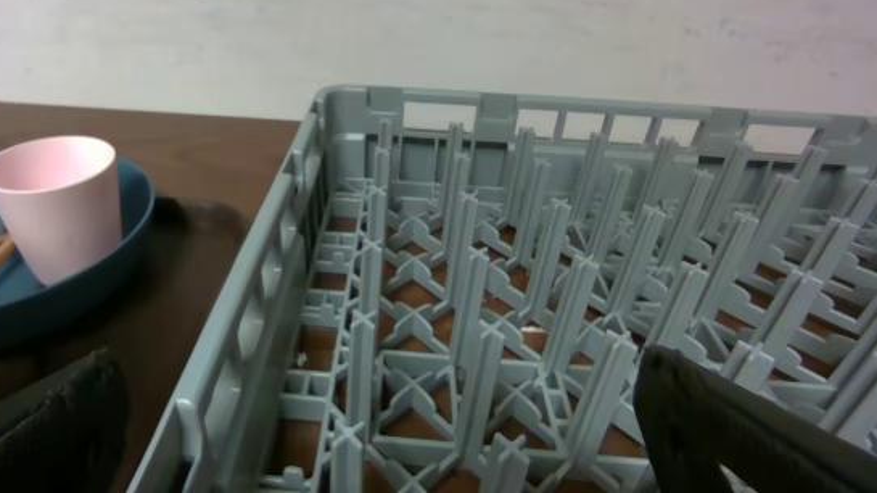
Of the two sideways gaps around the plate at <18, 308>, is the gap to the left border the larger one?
No.
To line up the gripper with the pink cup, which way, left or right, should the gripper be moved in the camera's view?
Left.
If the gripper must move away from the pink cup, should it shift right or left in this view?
Right.
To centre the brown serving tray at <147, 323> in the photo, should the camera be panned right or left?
Left.
